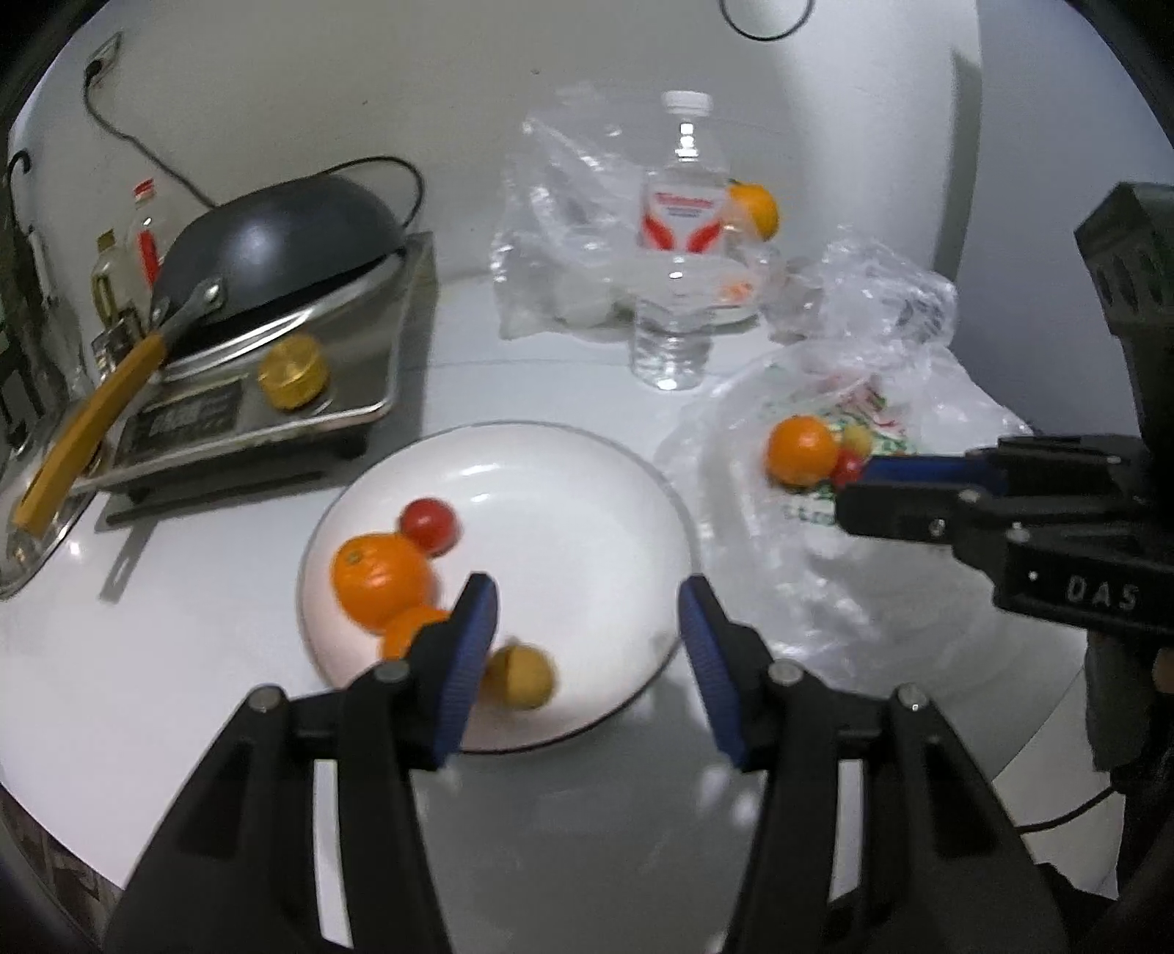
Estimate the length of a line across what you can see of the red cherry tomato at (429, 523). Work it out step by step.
Real size ~ 3.0 cm
Edge pixels: (407, 504), (454, 544)
Size in pixels = sqrt((454 - 407)**2 + (544 - 504)**2) = 62 px
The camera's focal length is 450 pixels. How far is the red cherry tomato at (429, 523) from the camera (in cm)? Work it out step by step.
Depth = focal length * real size / size in pixels = 450 * 3.0 / 62 = 21.8 cm
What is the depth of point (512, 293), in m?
0.385
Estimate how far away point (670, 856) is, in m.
0.115
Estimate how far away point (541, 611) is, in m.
0.191
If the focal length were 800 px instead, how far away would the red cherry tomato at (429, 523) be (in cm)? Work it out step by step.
Depth = focal length * real size / size in pixels = 800 * 3.0 / 62 = 38.7 cm
